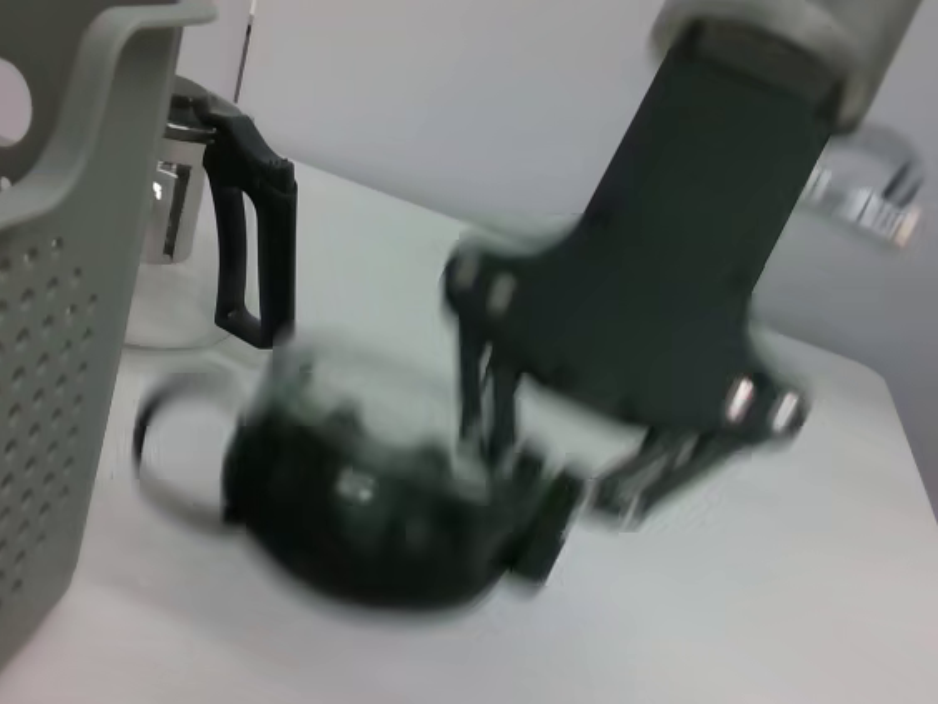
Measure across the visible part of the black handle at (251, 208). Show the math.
Physical size ≈ 10.9 cm
Opposite edges: (244, 116), (264, 348)
Size in the image = sqrt((264 - 244)^2 + (348 - 116)^2) = 233 px
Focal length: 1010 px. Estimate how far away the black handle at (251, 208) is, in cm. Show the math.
Depth = focal length * physical size / size in the image = 1010 * 10.9 / 233 = 47.2 cm
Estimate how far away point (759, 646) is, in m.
0.424
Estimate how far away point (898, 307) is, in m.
0.812
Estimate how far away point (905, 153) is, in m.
0.764
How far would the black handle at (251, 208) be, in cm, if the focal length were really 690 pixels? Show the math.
Depth = focal length * physical size / size in the image = 690 * 10.9 / 233 = 32.3 cm
